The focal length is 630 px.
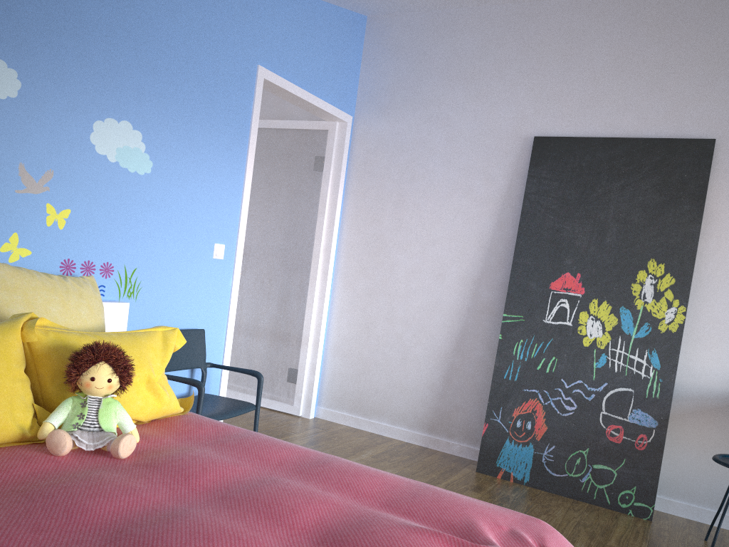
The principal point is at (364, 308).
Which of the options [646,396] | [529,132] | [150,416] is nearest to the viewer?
[150,416]

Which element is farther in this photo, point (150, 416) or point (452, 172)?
point (452, 172)

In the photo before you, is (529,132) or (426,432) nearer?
(529,132)

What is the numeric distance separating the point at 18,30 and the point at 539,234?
274 centimetres

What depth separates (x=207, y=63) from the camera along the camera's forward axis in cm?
314

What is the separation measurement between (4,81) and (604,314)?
3.01m

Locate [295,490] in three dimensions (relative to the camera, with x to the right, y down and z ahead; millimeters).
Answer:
(-187, 495, 1714)

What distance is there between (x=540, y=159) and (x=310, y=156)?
159 centimetres

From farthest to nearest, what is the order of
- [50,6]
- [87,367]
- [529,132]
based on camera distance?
1. [529,132]
2. [50,6]
3. [87,367]

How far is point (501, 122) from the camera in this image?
12.8 feet

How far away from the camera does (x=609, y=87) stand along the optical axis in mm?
3590

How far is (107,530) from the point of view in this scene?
1368 millimetres

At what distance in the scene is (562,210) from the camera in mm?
3637

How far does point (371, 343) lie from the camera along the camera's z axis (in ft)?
14.2

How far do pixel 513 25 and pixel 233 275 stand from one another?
2.28 m

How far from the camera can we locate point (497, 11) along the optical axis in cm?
391

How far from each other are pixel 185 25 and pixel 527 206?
2093mm

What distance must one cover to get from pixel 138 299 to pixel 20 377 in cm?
118

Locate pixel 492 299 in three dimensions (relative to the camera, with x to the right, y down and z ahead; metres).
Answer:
(0.79, -0.05, 3.91)

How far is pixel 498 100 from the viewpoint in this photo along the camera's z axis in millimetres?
3901

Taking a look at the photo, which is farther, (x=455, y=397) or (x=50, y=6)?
(x=455, y=397)

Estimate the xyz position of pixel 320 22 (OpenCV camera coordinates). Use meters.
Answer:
(-0.27, -1.77, 3.90)

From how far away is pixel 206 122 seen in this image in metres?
3.19
